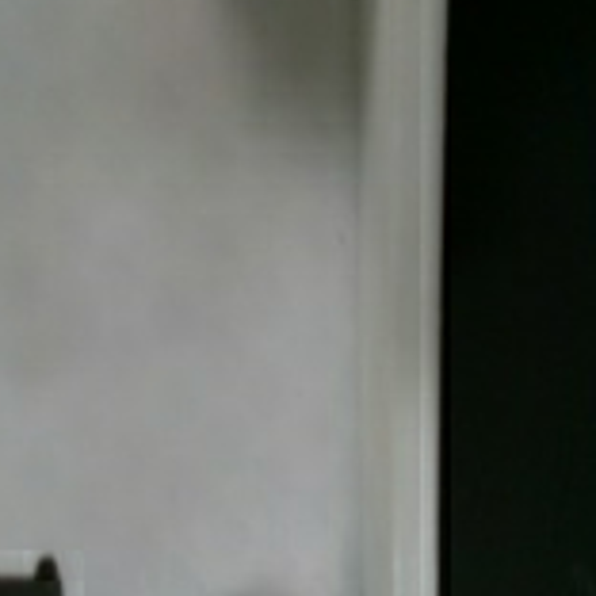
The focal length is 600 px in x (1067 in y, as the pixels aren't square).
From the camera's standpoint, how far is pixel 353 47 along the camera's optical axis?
104mm

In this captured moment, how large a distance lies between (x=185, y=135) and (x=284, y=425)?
35 mm

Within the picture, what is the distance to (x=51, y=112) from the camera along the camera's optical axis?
0.324 feet

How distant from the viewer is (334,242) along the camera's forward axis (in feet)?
0.354

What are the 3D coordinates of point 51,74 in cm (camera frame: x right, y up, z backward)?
(-4.0, 2.1, -9.8)

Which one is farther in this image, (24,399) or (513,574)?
(513,574)

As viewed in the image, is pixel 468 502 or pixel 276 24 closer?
pixel 276 24

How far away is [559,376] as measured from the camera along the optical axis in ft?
0.393

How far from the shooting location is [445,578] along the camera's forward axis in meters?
0.123

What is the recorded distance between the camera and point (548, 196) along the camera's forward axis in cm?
11.4

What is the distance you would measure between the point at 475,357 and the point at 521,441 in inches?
0.56

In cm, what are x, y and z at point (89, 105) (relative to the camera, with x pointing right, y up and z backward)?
(-3.5, 1.8, -9.9)

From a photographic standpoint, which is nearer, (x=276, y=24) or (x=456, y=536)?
(x=276, y=24)

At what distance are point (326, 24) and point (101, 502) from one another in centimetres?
6.3

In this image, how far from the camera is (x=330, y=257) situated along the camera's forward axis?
10.8 centimetres

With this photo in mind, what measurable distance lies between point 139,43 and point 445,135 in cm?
5.4

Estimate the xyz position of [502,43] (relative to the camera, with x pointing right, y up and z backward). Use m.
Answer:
(0.036, 0.025, -0.109)

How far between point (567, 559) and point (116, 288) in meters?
0.095

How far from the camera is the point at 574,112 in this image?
112 millimetres

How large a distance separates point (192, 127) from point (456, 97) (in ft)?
0.153

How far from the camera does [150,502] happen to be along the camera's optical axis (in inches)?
4.35
